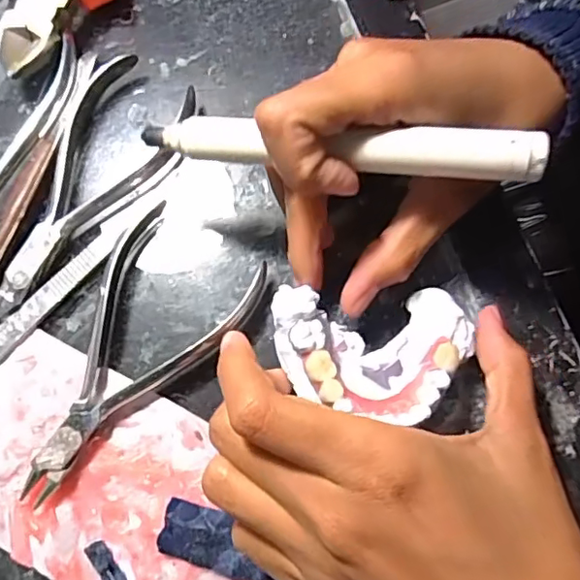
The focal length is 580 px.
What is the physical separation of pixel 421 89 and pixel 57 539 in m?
0.20

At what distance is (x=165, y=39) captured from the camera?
0.27 meters

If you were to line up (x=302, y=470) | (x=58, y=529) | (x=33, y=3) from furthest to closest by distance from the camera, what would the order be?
1. (x=33, y=3)
2. (x=58, y=529)
3. (x=302, y=470)

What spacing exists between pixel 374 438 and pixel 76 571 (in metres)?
0.13

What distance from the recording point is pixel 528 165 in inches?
7.05

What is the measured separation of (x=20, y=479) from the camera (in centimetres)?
21.9

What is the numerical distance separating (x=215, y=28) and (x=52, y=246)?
12.6 centimetres

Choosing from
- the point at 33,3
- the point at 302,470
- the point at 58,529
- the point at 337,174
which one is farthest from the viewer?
the point at 33,3

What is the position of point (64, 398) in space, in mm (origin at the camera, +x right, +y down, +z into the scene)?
(-89, 43, 227)

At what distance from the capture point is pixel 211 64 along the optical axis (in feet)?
0.87

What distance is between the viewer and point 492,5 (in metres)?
1.14

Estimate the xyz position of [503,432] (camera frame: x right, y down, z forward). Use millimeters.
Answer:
(68, 45, 184)

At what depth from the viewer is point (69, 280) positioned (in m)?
0.24

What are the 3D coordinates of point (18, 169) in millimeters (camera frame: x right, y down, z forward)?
(-115, -51, 244)

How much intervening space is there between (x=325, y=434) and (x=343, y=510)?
0.02m

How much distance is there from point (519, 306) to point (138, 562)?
0.18m

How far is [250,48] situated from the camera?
0.27 meters

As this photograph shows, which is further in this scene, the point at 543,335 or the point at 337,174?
the point at 543,335

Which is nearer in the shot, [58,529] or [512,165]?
[512,165]

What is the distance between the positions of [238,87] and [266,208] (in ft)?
0.20

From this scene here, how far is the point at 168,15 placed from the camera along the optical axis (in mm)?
270

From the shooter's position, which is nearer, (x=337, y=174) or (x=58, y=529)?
(x=337, y=174)

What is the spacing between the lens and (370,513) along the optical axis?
15.5cm
